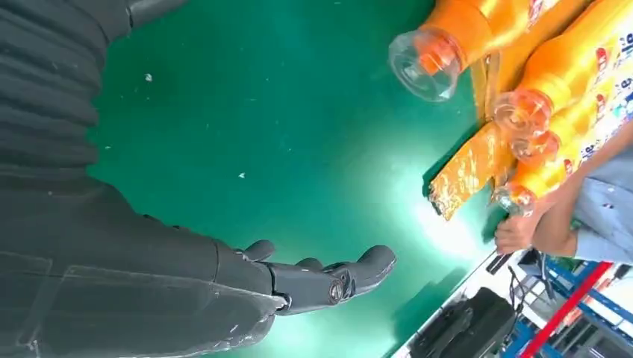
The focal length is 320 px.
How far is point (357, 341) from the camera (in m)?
0.605
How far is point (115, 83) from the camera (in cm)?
18.3
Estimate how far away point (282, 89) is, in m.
0.244
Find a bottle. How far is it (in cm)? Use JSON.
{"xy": [576, 59], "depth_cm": 34.9}
